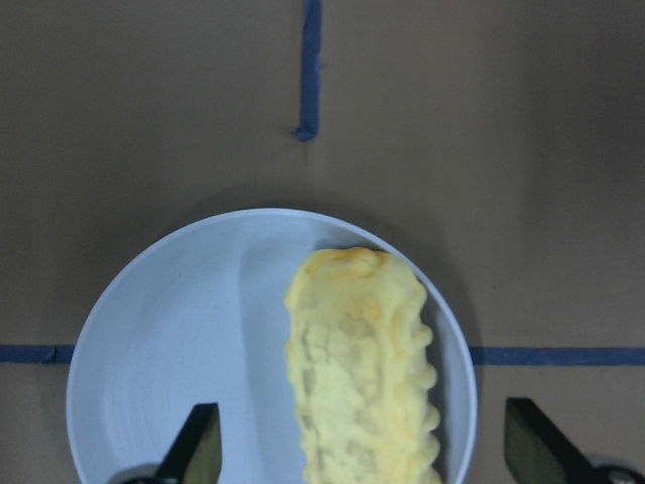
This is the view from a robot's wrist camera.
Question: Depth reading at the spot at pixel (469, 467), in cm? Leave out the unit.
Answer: 25.8

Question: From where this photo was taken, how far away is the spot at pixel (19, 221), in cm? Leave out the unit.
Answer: 25.1

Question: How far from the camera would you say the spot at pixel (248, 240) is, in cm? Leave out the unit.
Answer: 23.5

